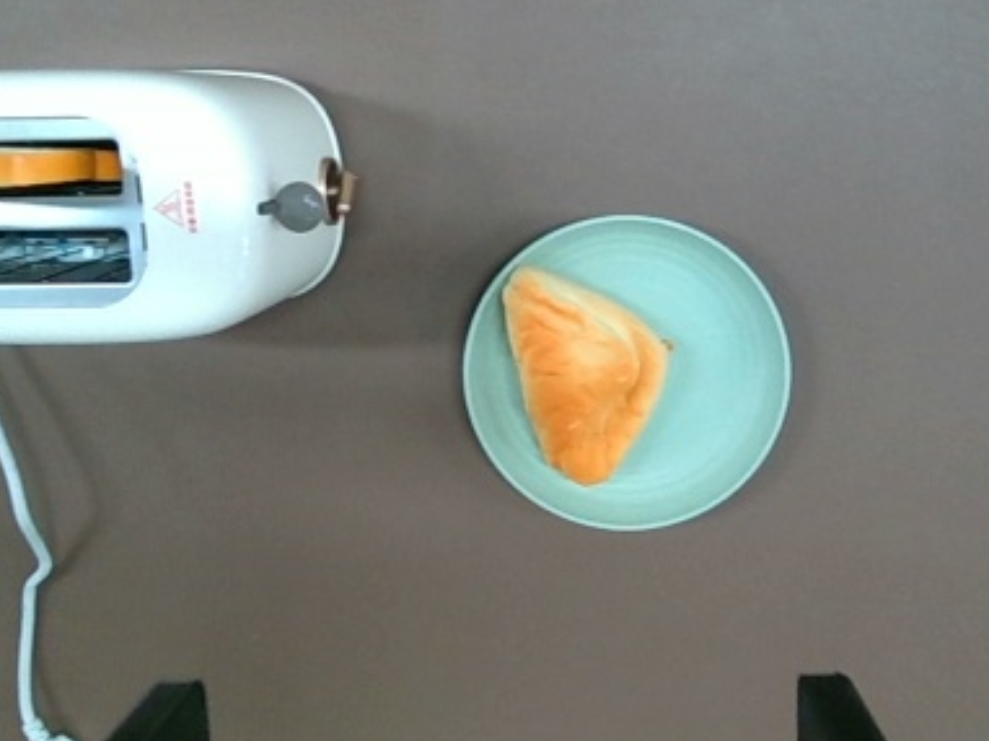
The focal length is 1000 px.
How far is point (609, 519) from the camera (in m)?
0.635
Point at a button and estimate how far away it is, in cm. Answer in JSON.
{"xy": [293, 205], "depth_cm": 48.1}
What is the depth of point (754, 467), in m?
0.620
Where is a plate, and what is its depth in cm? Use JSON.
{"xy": [733, 441], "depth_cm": 62.5}
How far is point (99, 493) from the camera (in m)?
0.663
